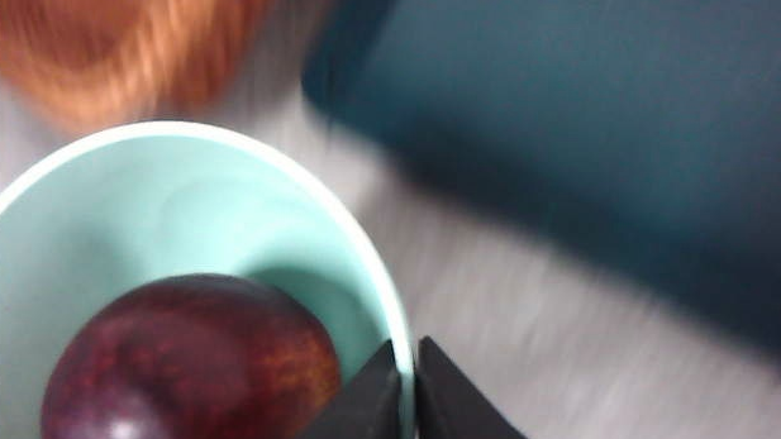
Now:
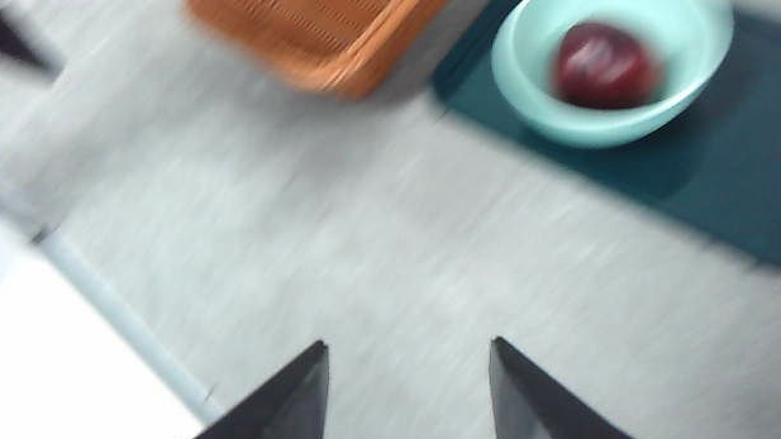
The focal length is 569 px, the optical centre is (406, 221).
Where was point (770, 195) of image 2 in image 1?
out of view
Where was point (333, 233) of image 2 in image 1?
hidden
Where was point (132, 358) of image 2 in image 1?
out of view
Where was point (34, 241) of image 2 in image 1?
out of view
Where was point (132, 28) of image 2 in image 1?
out of view
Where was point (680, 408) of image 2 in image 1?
out of view
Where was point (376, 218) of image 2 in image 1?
hidden
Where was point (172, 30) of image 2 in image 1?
out of view
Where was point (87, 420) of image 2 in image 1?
out of view
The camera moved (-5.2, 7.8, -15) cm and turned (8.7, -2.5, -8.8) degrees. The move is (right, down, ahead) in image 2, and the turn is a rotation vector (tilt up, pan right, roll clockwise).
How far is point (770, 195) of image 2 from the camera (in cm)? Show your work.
Match in image 1: out of view, so can't triangulate
Depth ~ 31.8 cm
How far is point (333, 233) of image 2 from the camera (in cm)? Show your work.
Match in image 1: hidden, so can't triangulate
Depth ~ 39.5 cm
